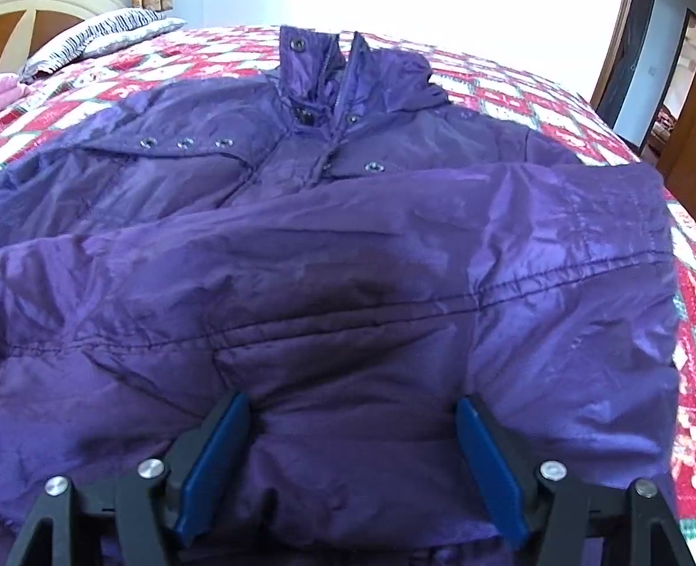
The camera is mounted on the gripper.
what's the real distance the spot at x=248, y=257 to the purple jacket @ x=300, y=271 Around 19 millimetres.
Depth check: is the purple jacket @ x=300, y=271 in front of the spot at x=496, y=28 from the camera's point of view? yes
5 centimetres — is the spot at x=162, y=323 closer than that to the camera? no
